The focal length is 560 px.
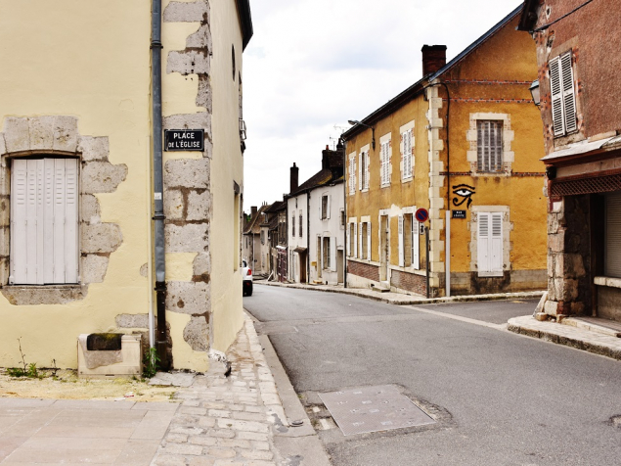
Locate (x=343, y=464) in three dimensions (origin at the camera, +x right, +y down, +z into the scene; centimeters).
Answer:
(24, 168, 403)

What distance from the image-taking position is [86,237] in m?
5.64

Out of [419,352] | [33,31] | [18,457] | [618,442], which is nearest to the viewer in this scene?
[18,457]

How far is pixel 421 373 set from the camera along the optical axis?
660 centimetres

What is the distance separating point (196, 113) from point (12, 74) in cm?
187

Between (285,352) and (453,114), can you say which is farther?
(453,114)

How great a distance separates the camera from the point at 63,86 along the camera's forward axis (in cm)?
565

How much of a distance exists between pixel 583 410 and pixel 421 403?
4.86ft

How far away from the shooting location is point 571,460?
3.99m

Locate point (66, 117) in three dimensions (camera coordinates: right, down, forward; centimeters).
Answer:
(-246, -116, 563)

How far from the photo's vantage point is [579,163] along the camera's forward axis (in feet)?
31.0

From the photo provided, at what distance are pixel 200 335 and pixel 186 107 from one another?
2.33 m

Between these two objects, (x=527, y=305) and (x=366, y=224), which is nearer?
(x=527, y=305)

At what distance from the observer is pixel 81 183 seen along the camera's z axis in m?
5.65

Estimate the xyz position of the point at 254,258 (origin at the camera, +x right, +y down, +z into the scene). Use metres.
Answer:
(-6.28, 2.93, 62.70)

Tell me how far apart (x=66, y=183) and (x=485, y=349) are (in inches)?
235

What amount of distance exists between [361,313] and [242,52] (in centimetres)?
630

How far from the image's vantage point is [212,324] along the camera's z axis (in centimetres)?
595

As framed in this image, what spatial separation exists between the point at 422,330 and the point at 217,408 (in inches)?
232

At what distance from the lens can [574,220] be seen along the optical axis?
10047 millimetres

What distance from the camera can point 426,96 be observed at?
16477mm

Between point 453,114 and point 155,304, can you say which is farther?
point 453,114

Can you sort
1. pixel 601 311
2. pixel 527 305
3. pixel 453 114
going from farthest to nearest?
pixel 453 114 > pixel 527 305 > pixel 601 311
